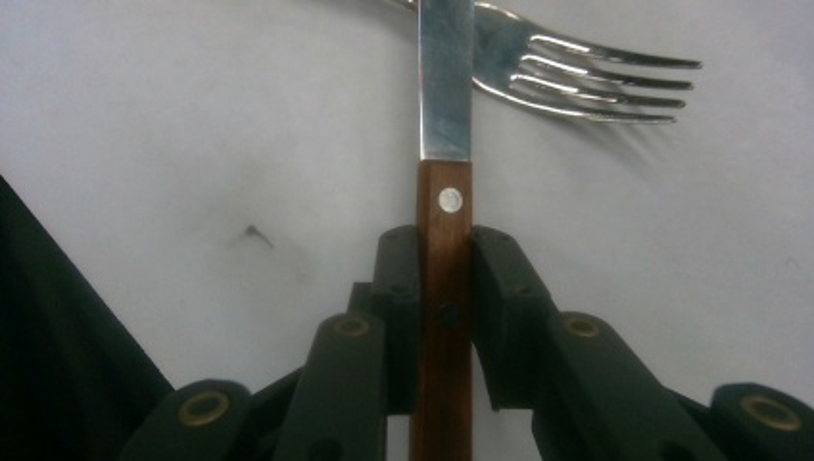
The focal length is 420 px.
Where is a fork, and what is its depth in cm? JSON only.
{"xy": [534, 70], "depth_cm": 12.0}
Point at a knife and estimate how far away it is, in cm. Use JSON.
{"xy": [442, 417], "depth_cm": 8.4}
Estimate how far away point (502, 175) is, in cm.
12.0
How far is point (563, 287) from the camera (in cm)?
11.8
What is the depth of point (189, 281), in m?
0.120
